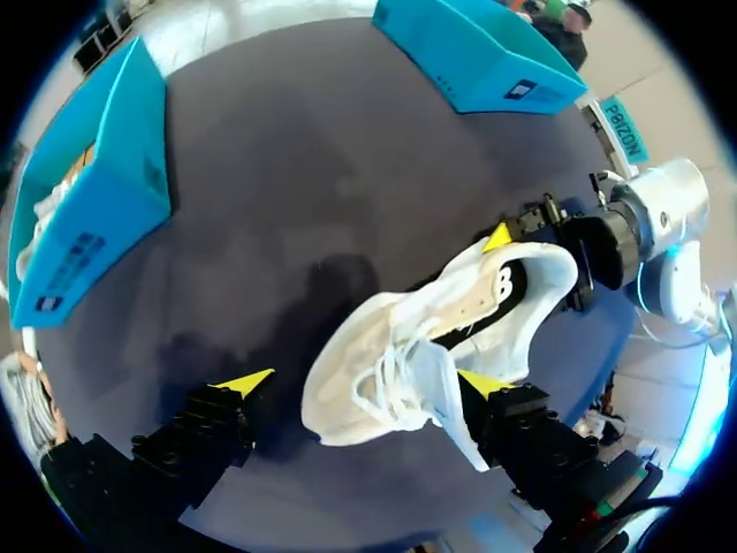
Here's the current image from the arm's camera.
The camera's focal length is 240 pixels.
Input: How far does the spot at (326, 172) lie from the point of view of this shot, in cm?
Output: About 24.5 cm.
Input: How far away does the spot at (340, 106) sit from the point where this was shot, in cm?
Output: About 25.1 cm.
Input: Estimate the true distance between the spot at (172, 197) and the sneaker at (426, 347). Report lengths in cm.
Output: They're about 31.2 cm apart.
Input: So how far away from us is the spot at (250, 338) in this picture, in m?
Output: 0.223 m or so.
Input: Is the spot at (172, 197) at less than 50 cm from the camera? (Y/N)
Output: Y
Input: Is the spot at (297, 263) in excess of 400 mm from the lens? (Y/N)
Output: N
